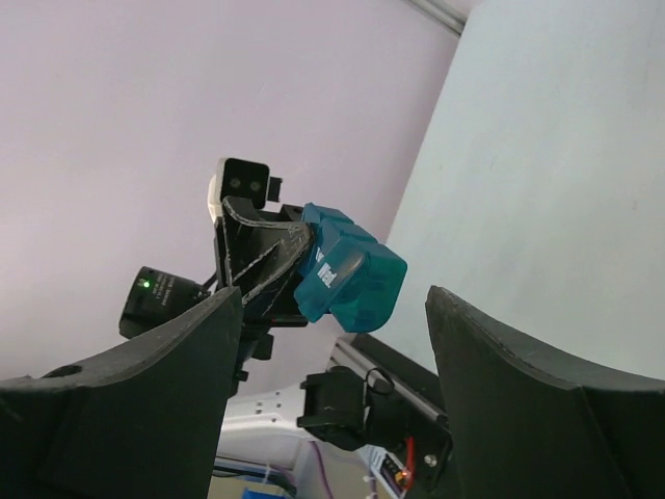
Please tell me the depth of the surface at x=369, y=456 as seen from the camera. In millimetres, please.
Answer: 599
Please tell me the depth of the surface at x=48, y=175 as seen from the camera. In millimetres, please.
Answer: 660
quick q: the surface at x=464, y=208 under 350 mm from the cam? Reply YES or NO.
Answer: NO.
Relative to the camera, is the surface at x=633, y=200 farther off than the surface at x=488, y=327? Reply YES or NO.
Answer: YES.
